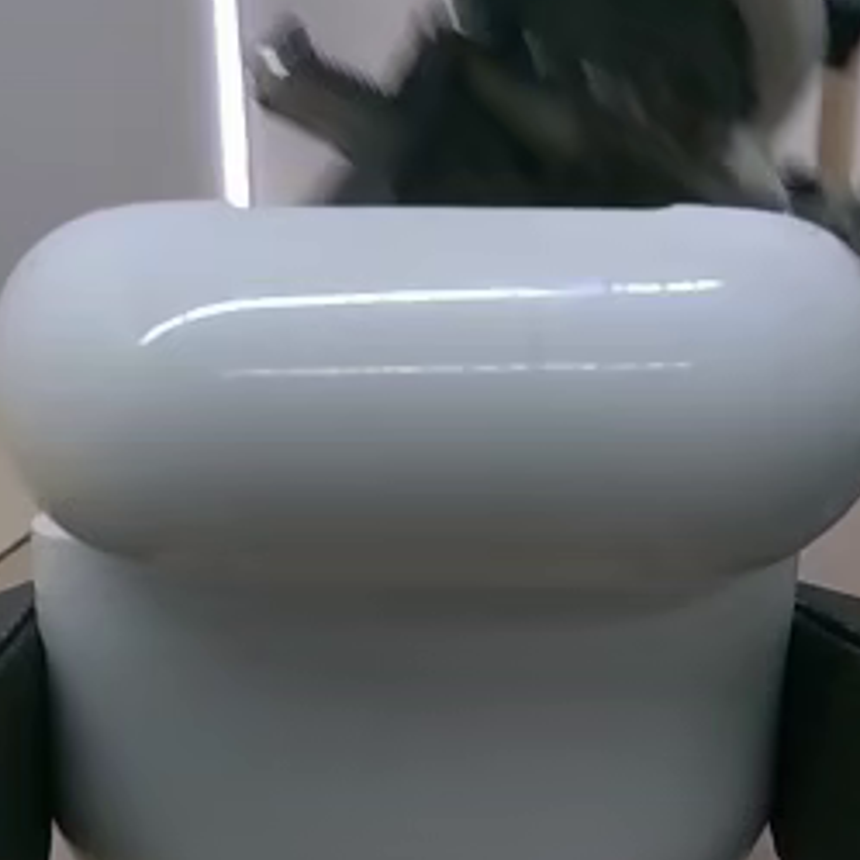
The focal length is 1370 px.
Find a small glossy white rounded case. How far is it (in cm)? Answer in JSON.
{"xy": [433, 502], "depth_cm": 7.2}
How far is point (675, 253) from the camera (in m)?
0.073
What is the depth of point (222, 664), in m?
0.087
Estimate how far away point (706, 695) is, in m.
0.085
